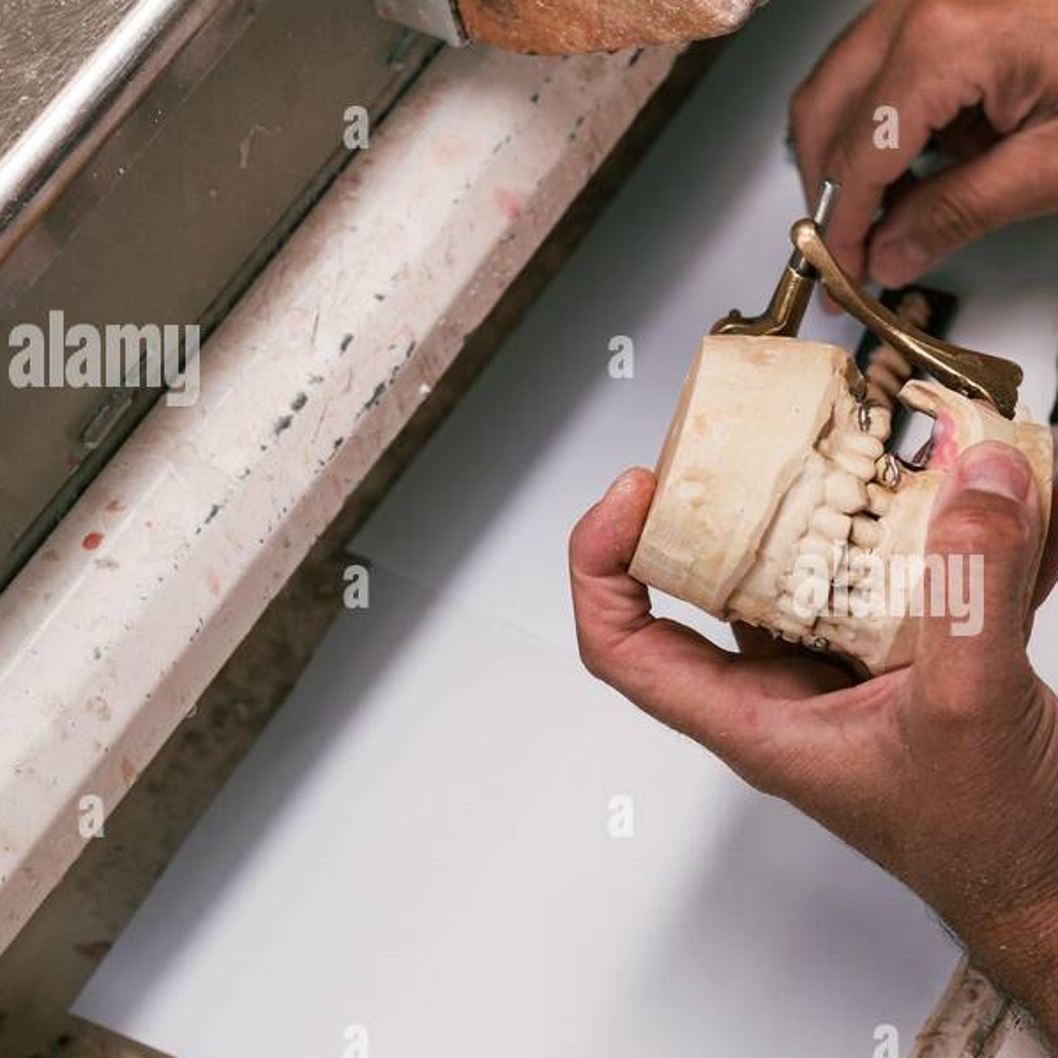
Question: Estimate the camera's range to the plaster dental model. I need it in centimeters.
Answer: 54.5

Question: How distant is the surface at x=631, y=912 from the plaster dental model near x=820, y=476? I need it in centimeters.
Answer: 16.0

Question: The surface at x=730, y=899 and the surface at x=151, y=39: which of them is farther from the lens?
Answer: surface at x=730, y=899

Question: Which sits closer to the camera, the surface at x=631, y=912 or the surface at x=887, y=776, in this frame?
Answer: surface at x=887, y=776

